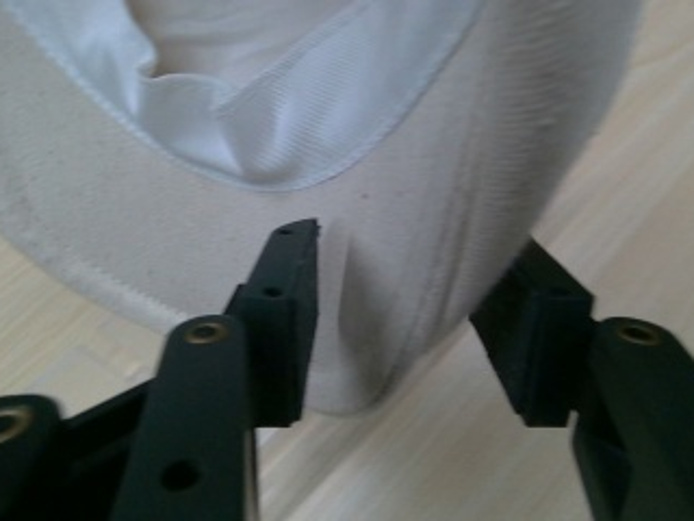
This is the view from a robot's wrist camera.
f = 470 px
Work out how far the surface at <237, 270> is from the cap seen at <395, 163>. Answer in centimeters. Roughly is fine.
Approximately 9 cm.
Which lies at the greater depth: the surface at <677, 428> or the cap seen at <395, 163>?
The cap seen at <395, 163>, by depth.
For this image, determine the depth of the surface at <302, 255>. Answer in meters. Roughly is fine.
Depth: 0.10 m.
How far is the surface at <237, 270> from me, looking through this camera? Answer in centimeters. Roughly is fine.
Its depth is about 18 cm.
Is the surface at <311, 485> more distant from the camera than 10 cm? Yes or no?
yes
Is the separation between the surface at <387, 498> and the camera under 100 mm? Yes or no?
no
